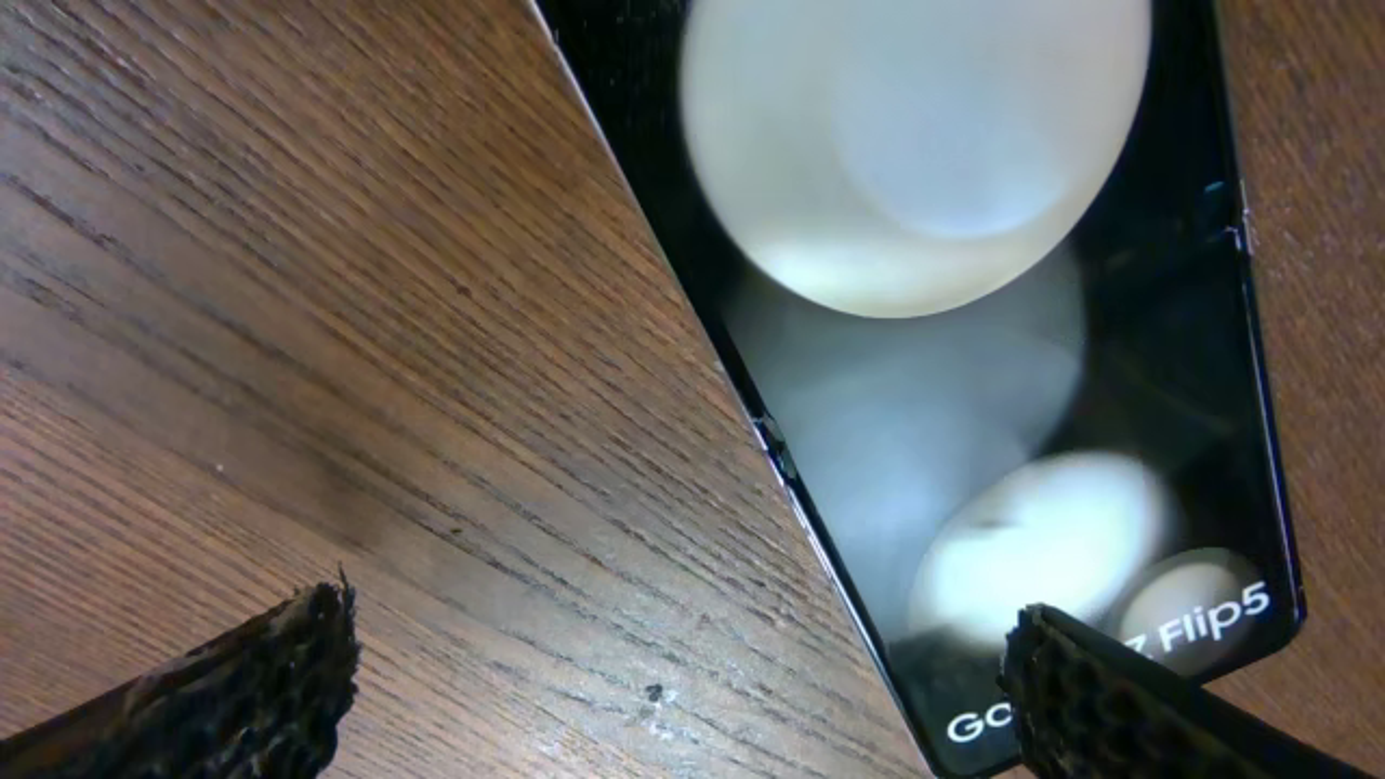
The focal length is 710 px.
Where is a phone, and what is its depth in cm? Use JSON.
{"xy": [931, 172], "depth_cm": 8.9}
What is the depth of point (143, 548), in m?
0.103
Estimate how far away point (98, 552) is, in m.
0.103
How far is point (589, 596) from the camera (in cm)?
11.4
